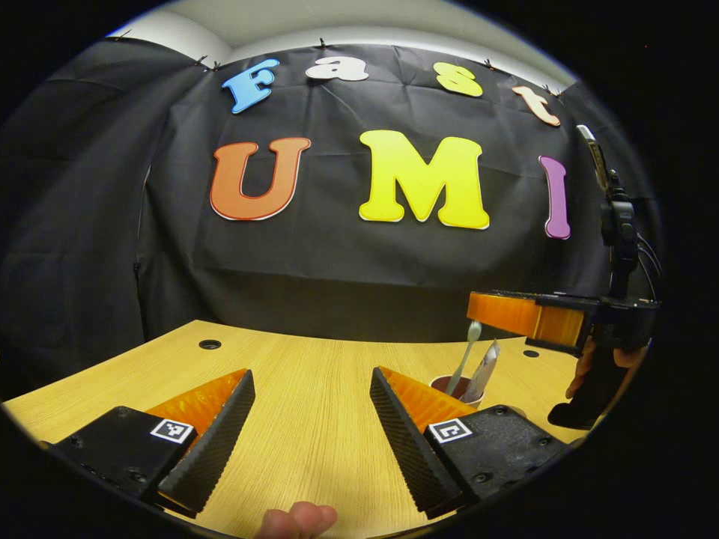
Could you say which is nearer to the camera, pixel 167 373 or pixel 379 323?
pixel 167 373

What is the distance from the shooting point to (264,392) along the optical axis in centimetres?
28.5

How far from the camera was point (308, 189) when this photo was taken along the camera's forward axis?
21.90 inches

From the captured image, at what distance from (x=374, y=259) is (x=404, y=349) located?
9.59 inches

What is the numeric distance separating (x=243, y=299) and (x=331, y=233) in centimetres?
28.5

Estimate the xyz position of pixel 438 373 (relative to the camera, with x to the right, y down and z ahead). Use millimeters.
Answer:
(157, 218, 396)

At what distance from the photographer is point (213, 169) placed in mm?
533

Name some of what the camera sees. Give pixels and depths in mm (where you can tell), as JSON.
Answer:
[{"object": "desk", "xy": [305, 389], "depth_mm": 314}, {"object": "cup", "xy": [457, 389]}]

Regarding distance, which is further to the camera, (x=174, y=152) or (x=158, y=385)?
(x=174, y=152)

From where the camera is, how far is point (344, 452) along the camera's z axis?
0.19 meters

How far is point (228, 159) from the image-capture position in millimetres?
538

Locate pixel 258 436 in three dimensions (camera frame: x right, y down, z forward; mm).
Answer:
(-104, 218, 190)

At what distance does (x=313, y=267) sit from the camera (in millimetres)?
550

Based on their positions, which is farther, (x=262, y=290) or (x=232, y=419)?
(x=262, y=290)

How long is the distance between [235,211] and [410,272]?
47.2cm

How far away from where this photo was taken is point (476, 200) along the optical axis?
0.55 metres

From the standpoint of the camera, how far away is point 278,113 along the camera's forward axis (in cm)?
54.9

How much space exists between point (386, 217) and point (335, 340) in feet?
1.13
